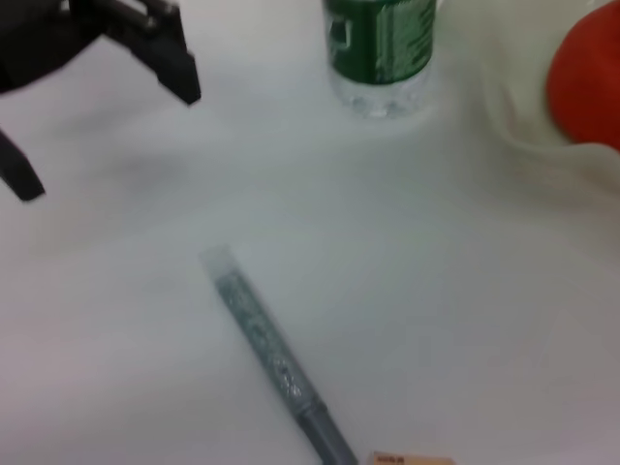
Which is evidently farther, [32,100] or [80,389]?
[32,100]

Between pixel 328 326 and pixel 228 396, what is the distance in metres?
0.05

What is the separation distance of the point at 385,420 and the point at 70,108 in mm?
269

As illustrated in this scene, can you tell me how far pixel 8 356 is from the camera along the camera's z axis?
0.28 meters

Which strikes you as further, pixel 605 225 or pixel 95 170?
pixel 95 170

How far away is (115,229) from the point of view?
31.5 cm

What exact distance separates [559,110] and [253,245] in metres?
0.17

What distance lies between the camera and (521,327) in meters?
0.26

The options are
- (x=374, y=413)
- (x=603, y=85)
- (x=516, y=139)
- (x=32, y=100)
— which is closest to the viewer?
(x=374, y=413)

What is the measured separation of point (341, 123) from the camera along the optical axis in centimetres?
34.1

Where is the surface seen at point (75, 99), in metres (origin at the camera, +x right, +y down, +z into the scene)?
(-0.152, -0.085, 0.373)

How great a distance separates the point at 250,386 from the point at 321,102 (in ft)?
0.58

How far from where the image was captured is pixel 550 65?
0.33 meters

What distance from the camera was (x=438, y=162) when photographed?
31.9 centimetres

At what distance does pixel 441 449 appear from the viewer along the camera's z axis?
9.41 inches

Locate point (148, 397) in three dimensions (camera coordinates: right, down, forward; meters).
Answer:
(-0.074, 0.073, 0.262)

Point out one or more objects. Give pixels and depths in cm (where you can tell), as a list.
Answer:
- knife [276, 363]: 25.7 cm
- eraser [407, 457]

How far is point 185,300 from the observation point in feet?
0.94
